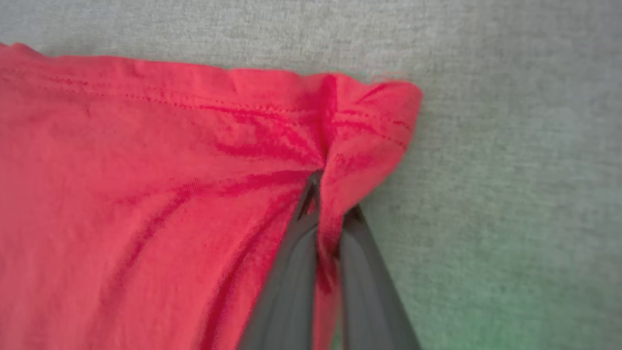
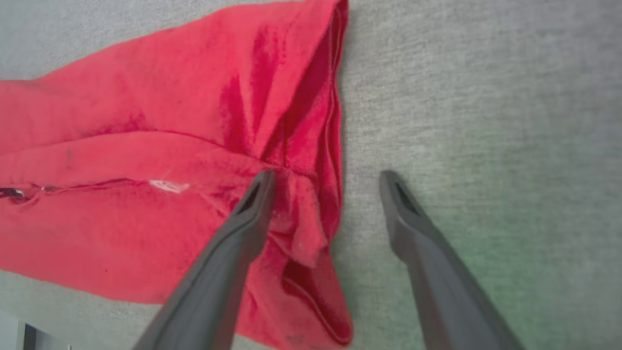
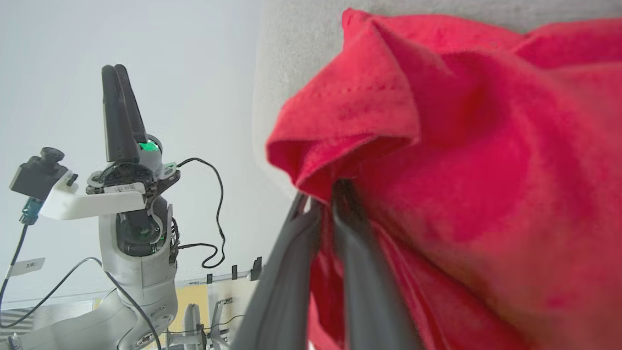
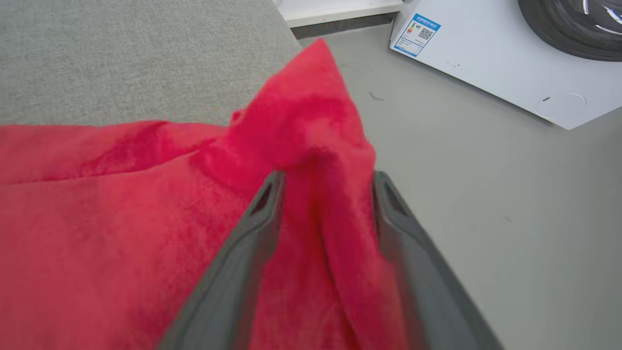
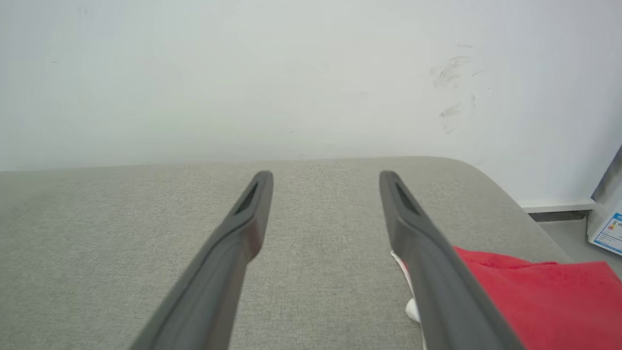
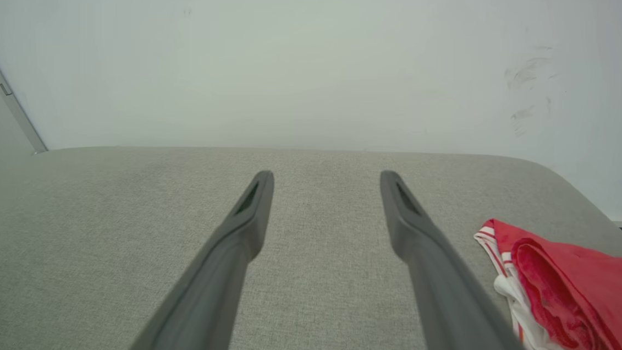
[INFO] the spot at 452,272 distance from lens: 64 millimetres
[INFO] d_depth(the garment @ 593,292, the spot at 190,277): 124 millimetres
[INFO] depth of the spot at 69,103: 782 millimetres
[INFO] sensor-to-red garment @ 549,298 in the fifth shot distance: 211 millimetres
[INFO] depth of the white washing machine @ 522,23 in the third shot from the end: 530 millimetres
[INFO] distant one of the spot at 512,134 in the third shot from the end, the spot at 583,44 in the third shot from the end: the spot at 512,134 in the third shot from the end
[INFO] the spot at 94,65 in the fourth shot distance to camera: 155 millimetres
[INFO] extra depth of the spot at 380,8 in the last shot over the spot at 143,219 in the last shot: 163 millimetres
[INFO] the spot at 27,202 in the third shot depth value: 246 millimetres
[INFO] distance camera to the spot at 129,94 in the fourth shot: 154 millimetres
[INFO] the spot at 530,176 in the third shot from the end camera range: 658 millimetres
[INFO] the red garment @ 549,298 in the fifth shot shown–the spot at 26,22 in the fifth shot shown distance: 923 millimetres
